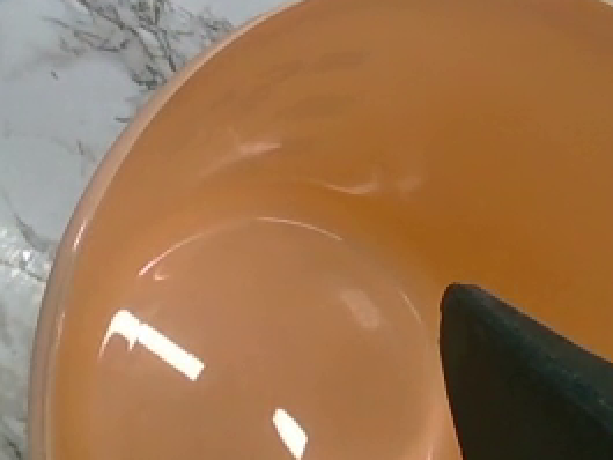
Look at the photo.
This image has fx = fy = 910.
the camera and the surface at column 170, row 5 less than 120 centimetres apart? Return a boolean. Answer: true
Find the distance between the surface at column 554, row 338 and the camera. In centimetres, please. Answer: 11.9 centimetres
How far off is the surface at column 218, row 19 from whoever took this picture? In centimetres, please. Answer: 49.3 centimetres
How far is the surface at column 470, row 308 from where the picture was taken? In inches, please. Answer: 5.4 inches
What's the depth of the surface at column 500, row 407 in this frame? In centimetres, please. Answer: 12.4 centimetres
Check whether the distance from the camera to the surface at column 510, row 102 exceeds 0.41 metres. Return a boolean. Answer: false
